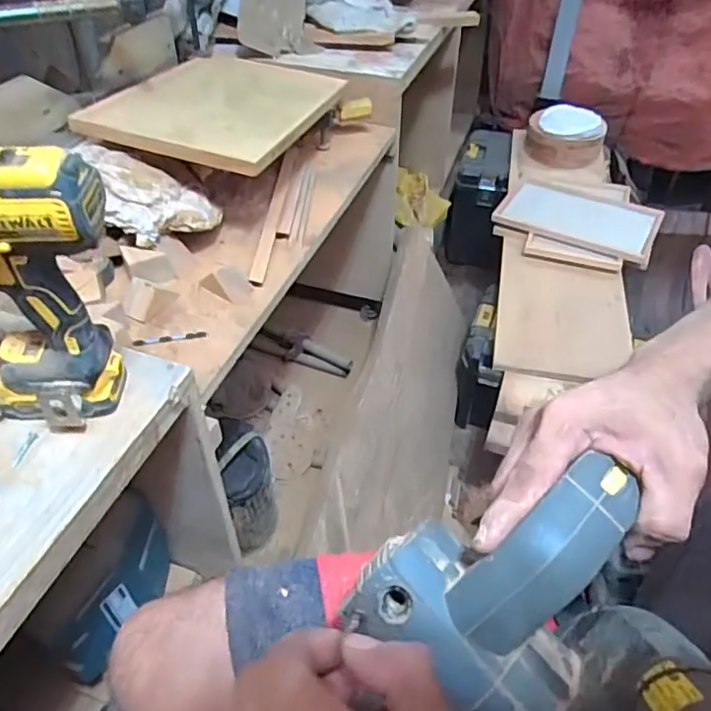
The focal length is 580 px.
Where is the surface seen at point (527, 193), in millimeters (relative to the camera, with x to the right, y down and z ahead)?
(485, -457, 1632)

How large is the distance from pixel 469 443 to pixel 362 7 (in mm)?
1103

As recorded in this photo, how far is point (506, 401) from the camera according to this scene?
1.210 meters

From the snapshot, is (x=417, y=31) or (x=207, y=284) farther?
(x=417, y=31)

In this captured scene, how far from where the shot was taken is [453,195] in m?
1.928

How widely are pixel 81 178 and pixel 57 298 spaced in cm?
11.2

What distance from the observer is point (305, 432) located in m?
1.300

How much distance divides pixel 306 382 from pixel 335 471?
52.2 cm

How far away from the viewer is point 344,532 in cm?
92.6

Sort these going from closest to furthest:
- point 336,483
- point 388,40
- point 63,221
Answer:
point 63,221 → point 336,483 → point 388,40

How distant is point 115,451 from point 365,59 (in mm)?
1049

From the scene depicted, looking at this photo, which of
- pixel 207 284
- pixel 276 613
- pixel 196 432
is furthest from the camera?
pixel 207 284

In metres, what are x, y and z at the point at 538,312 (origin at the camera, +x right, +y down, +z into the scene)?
(0.440, -0.103, 1.393)

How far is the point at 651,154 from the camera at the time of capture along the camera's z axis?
2021 millimetres

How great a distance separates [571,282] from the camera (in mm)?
1458

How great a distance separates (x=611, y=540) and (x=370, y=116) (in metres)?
1.065

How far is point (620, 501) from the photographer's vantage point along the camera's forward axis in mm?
290

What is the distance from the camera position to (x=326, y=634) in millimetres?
244

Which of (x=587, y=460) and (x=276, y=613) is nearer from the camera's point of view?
(x=587, y=460)

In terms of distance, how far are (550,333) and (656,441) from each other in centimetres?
109.9

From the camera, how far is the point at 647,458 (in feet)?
0.968

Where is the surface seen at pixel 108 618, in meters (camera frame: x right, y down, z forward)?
(-0.315, 0.337, 0.740)

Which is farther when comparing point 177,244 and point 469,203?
point 469,203
